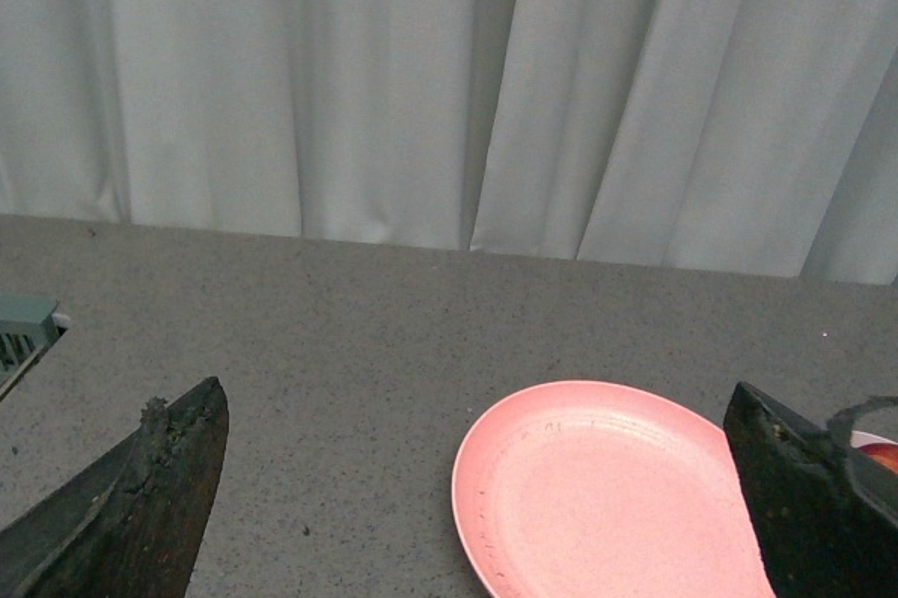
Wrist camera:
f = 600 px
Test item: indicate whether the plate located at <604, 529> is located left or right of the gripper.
Right
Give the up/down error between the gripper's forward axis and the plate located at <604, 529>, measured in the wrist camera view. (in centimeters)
27.1 centimetres down
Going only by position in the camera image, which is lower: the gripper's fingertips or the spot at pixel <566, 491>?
The spot at pixel <566, 491>
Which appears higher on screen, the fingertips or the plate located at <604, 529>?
The fingertips
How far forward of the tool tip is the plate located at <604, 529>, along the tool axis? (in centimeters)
Approximately 18.7 centimetres
